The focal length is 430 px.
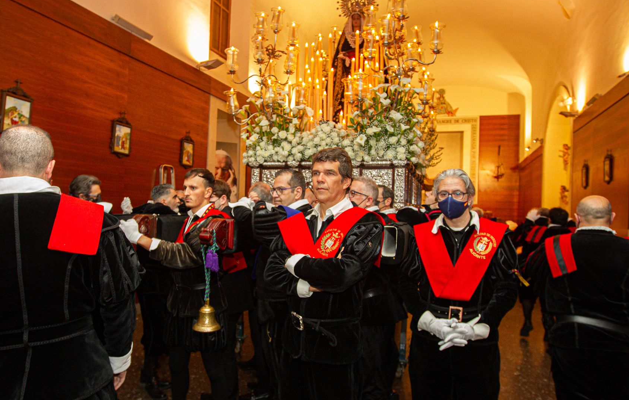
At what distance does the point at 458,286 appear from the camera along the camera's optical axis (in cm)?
223

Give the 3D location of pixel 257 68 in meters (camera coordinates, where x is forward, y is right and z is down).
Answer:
(10.69, -1.42, -3.24)

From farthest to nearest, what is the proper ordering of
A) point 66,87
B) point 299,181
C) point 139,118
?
point 139,118 → point 66,87 → point 299,181

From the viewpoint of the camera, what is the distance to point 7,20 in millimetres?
4629

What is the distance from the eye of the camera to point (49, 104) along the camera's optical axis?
5.17 meters

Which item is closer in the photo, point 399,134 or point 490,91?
point 399,134

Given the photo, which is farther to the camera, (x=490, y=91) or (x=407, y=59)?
(x=490, y=91)

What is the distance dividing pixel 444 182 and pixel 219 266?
4.72 ft

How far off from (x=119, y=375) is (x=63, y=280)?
58 centimetres

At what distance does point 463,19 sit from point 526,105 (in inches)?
244

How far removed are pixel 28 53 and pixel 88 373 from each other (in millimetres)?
4677

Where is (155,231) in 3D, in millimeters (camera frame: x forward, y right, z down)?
(2763, -1027, 202)

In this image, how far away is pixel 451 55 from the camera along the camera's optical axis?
15377mm

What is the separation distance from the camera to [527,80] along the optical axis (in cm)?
1585

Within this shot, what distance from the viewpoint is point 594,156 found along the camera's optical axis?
28.8 ft

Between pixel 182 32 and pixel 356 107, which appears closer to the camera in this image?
pixel 356 107

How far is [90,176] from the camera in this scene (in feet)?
14.3

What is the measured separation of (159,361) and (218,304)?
2.17m

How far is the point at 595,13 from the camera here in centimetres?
863

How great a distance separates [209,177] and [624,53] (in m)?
7.57

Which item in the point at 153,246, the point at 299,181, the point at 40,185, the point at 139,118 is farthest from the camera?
the point at 139,118

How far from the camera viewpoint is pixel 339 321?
83.4 inches

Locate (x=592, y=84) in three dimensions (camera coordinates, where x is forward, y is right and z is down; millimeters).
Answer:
(9003, 5584, -2313)
